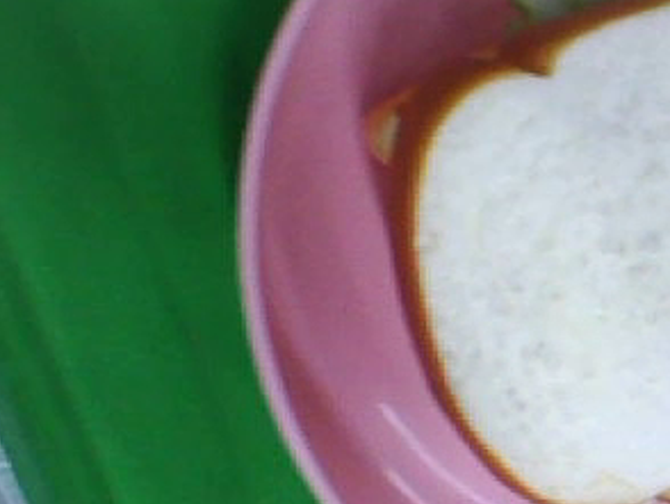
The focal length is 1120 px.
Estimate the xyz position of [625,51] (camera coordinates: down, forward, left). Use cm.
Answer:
(-3.9, 21.6, -5.7)

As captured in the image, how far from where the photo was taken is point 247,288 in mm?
235

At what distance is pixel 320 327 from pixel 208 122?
2.10 inches

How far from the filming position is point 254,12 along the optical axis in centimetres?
25.3

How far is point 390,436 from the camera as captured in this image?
270mm

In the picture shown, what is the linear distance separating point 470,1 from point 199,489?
133 millimetres

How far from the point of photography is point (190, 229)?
0.263 meters

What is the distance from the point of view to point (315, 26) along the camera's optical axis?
232 mm

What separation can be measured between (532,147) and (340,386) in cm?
7.6

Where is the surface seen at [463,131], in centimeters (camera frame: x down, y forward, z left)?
(-2.3, 21.5, -2.5)

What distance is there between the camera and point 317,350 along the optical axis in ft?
0.840

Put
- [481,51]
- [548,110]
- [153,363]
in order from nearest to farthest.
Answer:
[548,110] → [481,51] → [153,363]

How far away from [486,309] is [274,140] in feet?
0.185

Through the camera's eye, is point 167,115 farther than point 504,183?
Yes

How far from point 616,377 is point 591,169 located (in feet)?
0.143

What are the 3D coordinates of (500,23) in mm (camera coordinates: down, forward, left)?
(-50, 244, -37)

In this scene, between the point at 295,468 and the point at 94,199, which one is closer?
the point at 94,199

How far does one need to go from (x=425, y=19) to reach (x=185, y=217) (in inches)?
2.83

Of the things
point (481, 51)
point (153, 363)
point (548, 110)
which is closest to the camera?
point (548, 110)

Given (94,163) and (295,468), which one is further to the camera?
(295,468)

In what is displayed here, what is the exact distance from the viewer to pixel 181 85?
0.835 ft

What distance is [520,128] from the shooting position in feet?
0.711

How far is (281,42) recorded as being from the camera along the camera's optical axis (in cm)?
22.3
